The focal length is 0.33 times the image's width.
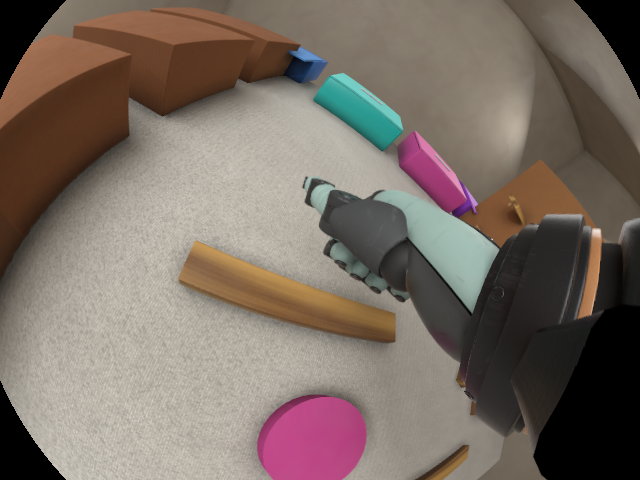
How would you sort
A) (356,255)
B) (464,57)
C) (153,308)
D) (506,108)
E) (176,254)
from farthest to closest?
(506,108), (464,57), (176,254), (153,308), (356,255)

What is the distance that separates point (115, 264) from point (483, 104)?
9.453ft

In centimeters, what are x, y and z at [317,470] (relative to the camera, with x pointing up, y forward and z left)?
(-23.6, 12.2, 0.3)

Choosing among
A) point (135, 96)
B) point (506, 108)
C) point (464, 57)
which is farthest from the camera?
point (506, 108)

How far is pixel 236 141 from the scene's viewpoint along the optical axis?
302mm

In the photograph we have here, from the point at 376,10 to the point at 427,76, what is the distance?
35.59 inches

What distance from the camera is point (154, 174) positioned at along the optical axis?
0.201 m

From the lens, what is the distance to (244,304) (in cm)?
18.5

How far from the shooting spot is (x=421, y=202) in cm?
8.5

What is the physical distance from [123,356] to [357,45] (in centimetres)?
262.3

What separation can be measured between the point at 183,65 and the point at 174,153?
0.489 ft

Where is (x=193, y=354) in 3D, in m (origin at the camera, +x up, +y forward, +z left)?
(-0.105, 0.150, 0.116)

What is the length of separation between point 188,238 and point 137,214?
7.1cm

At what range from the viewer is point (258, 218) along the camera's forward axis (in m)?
0.260

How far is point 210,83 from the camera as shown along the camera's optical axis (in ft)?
0.953

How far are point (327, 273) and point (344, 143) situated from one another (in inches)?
14.47

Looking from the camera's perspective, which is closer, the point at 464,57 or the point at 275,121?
the point at 275,121

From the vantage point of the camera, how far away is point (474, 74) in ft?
4.261

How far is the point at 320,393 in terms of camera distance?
19.2 centimetres

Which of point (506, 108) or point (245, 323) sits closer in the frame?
point (245, 323)

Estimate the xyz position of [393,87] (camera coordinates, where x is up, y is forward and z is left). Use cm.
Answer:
(165.4, 176.9, -79.7)

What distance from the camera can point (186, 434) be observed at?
103 mm

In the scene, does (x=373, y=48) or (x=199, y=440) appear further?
(x=373, y=48)
